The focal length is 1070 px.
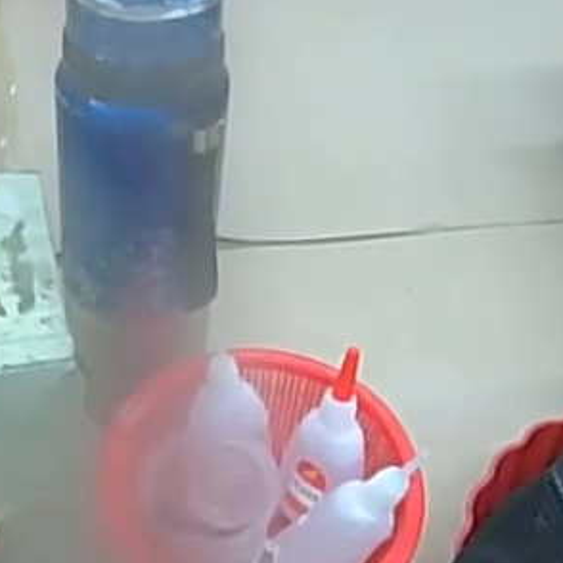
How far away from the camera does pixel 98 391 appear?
56.6 cm

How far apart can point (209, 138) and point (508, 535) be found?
22.4 centimetres

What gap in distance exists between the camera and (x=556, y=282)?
0.75 metres

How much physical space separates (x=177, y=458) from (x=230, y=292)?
0.742ft

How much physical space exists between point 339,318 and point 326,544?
24.4 cm

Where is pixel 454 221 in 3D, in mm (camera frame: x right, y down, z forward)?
(130, -46, 810)

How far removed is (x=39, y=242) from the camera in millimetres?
312

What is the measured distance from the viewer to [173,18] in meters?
0.44

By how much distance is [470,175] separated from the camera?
837 mm

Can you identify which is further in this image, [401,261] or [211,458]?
[401,261]

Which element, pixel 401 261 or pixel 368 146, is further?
pixel 368 146

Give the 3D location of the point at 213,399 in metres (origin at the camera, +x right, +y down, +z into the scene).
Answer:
(-0.034, 0.058, 0.541)

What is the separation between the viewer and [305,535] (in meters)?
0.52

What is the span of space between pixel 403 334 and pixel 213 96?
32.3cm

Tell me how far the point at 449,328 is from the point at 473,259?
0.170ft

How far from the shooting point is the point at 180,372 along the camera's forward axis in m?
0.55

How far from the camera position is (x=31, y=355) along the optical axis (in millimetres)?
280

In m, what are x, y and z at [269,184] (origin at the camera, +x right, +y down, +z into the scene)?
(-0.010, -0.075, 0.826)

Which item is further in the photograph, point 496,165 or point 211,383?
point 496,165

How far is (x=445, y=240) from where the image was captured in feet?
2.49

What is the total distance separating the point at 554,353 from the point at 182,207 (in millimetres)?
340

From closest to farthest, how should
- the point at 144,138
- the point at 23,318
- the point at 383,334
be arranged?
the point at 23,318 < the point at 144,138 < the point at 383,334

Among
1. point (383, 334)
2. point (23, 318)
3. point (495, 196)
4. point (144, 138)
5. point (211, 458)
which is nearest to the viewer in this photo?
point (23, 318)
